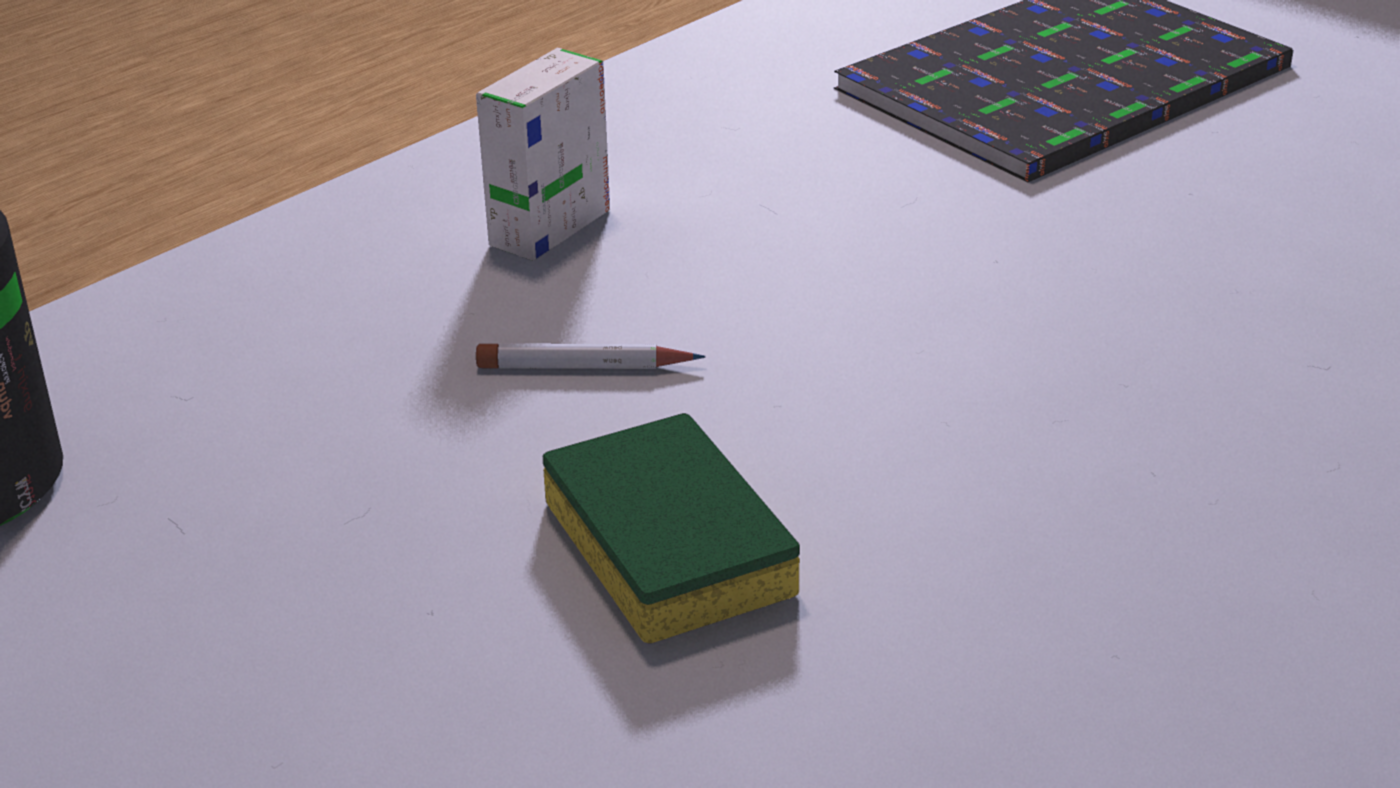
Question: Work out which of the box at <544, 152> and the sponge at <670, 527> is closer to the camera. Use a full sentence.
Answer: Of the box at <544, 152> and the sponge at <670, 527>, the one in front from the camera's view is the sponge.

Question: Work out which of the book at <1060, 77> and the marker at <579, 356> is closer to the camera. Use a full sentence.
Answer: Of the book at <1060, 77> and the marker at <579, 356>, the one in front from the camera's view is the marker.

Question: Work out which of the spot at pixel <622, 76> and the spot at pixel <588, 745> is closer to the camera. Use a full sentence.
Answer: Of the spot at pixel <622, 76> and the spot at pixel <588, 745>, the one in front from the camera's view is the spot at pixel <588, 745>.

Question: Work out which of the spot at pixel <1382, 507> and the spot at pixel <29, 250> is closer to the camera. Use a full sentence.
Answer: Of the spot at pixel <1382, 507> and the spot at pixel <29, 250>, the one in front from the camera's view is the spot at pixel <1382, 507>.

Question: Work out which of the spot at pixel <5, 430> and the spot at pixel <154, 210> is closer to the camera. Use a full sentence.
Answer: Of the spot at pixel <5, 430> and the spot at pixel <154, 210>, the one in front from the camera's view is the spot at pixel <5, 430>.

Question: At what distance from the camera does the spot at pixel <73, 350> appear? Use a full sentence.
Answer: The spot at pixel <73, 350> sits 95.7cm from the camera.

